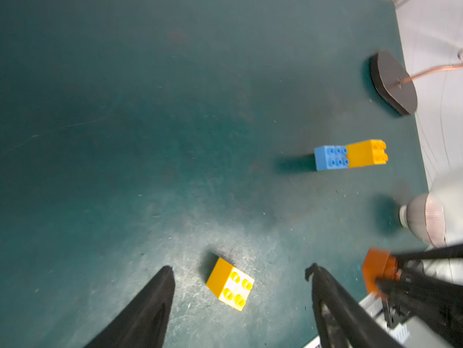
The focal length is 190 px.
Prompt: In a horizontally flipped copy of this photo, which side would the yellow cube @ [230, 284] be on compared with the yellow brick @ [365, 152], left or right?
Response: right

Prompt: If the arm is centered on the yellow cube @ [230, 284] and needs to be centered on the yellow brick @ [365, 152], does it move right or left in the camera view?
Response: right

